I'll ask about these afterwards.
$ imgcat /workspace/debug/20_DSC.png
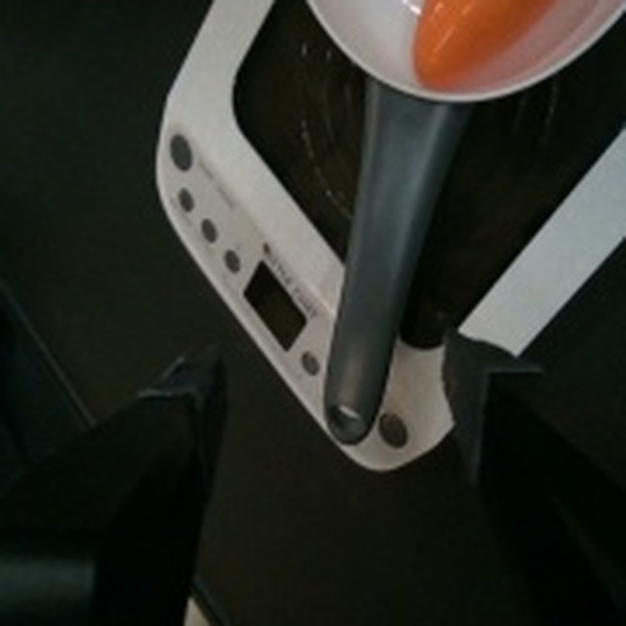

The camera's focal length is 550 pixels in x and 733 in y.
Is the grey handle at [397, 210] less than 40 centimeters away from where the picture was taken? yes
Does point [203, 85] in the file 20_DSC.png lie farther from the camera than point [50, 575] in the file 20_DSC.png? yes
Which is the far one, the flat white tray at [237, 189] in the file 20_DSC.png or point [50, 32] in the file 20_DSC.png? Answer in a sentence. Comparing the flat white tray at [237, 189] in the file 20_DSC.png with point [50, 32] in the file 20_DSC.png, the object at greater depth is point [50, 32] in the file 20_DSC.png.
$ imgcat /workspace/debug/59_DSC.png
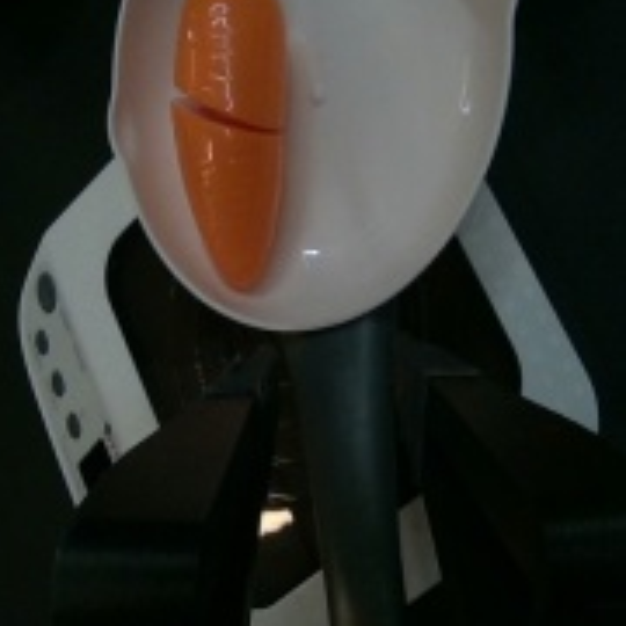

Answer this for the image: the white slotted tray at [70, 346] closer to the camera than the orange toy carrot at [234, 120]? no
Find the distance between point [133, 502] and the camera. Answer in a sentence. In this image, the depth of point [133, 502] is roughly 7.9 centimeters.
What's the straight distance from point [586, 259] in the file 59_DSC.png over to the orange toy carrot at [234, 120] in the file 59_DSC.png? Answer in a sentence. The distance separating point [586, 259] in the file 59_DSC.png and the orange toy carrot at [234, 120] in the file 59_DSC.png is roughly 11.5 centimeters.
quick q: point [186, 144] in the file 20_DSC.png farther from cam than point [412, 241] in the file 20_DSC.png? yes
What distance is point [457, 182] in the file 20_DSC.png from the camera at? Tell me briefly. Point [457, 182] in the file 20_DSC.png sits 20.4 centimeters from the camera.
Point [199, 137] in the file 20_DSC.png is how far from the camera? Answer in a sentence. The camera is separated from point [199, 137] in the file 20_DSC.png by 23.9 centimeters.
